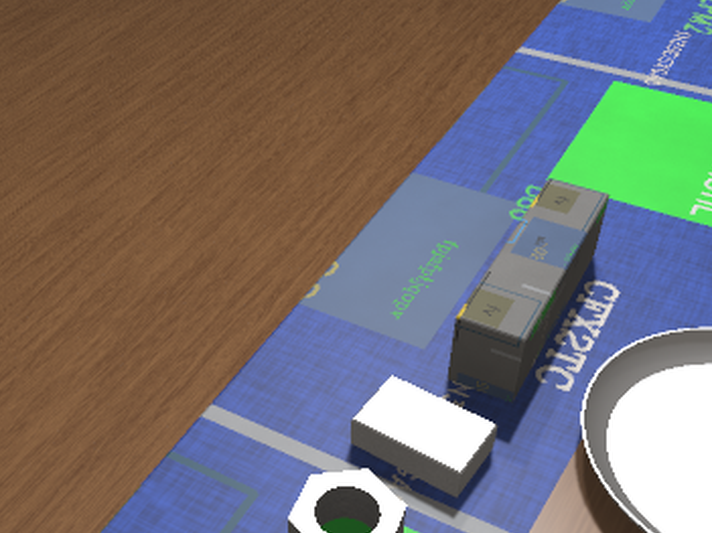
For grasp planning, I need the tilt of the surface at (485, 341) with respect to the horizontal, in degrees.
90 degrees
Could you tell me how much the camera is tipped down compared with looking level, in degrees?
39 degrees
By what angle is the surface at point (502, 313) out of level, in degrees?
0 degrees
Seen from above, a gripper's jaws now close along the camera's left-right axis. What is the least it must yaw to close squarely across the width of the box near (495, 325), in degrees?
25 degrees
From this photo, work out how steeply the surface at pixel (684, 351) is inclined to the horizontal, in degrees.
37 degrees
